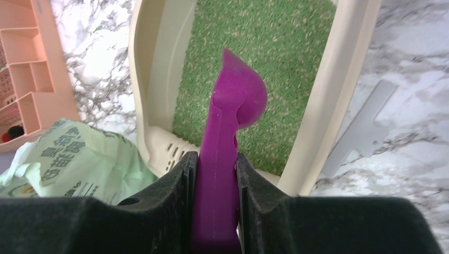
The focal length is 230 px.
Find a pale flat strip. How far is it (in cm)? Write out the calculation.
Position in the image: (365, 126)
Opposite edges: (350, 124), (381, 145)
Apparent span = √((381 − 350)² + (145 − 124)²) = 37 px
Real span ≈ 4.9 cm
Depth = focal length × real span / apparent span = 230 × 4.9 / 37 = 30.5 cm
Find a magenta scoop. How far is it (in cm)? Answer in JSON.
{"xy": [232, 116], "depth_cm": 16.5}
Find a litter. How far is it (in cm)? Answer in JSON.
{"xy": [265, 53], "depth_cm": 34.5}
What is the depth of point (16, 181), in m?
0.31
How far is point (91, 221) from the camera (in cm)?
3.6
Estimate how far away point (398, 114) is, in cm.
29.9
